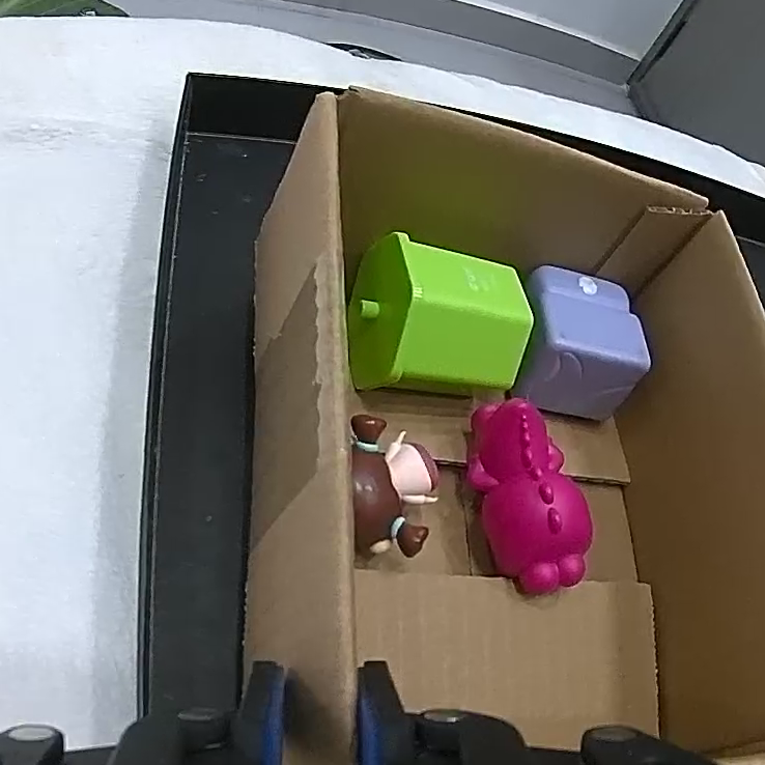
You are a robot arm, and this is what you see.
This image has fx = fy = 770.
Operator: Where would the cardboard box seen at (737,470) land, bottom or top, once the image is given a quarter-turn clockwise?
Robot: Bottom
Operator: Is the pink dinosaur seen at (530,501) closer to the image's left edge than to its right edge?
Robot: No
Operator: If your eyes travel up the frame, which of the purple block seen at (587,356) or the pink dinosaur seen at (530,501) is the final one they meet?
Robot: The purple block
